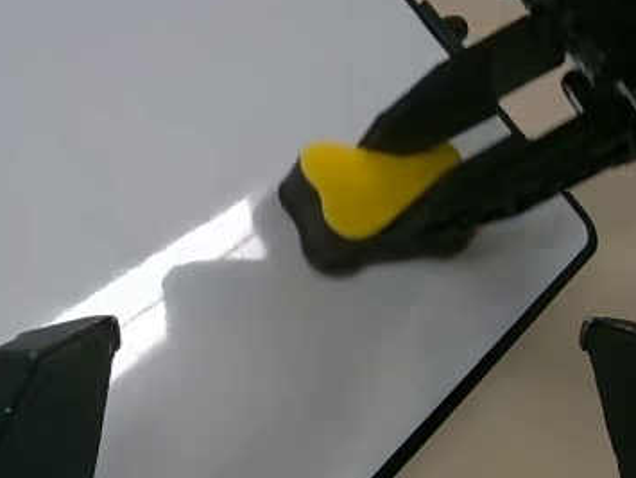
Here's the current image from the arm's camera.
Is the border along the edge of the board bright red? No, it's black.
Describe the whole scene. A black robotic gripper holds a yellow and dark eraser-like object against a glossy white board with a dark edge. The board lies on a beige surface and reflects a bright patch of light. Parts of another dark gripper show at the left and right edges of the view.
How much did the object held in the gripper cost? The photo can't tell its price.
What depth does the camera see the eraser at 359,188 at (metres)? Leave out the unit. 0.220
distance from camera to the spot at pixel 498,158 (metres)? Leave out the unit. 0.202
